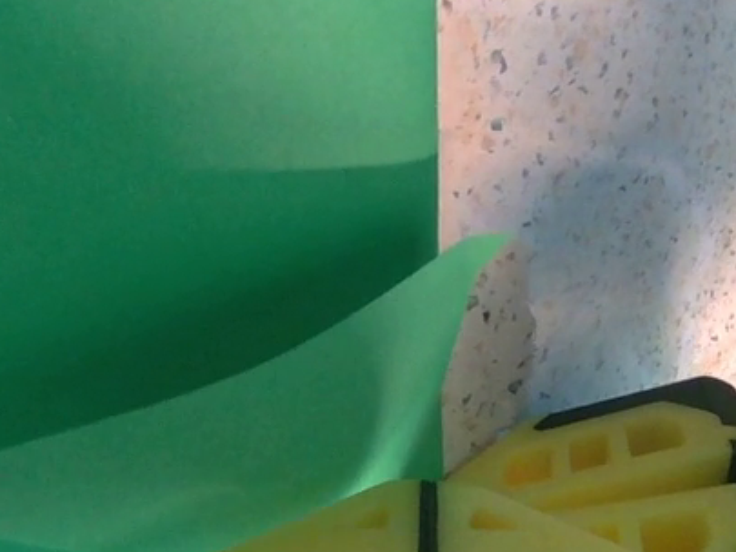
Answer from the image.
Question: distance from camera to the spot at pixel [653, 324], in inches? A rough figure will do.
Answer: 7

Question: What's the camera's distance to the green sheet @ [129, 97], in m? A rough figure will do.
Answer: 0.08

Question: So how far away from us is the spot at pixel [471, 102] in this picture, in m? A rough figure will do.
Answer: 0.11

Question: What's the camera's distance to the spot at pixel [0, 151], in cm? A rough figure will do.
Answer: 7

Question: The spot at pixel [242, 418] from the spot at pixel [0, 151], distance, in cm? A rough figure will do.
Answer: 4

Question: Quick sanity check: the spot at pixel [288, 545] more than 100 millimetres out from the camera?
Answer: no

